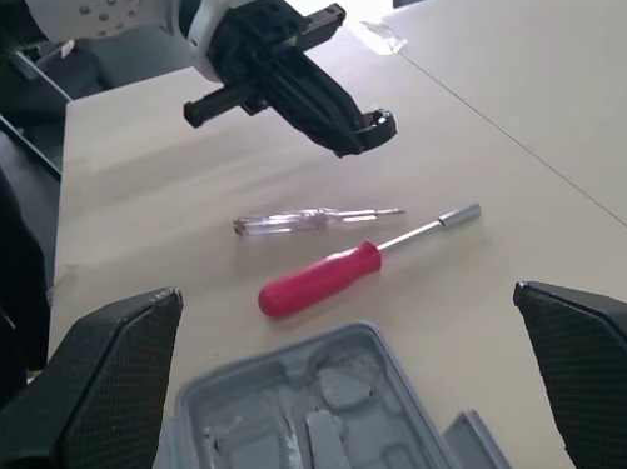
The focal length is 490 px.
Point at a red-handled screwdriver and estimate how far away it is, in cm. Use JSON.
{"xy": [283, 297], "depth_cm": 32.5}
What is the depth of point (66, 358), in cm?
6.8
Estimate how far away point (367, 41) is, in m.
0.656
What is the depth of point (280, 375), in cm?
29.4
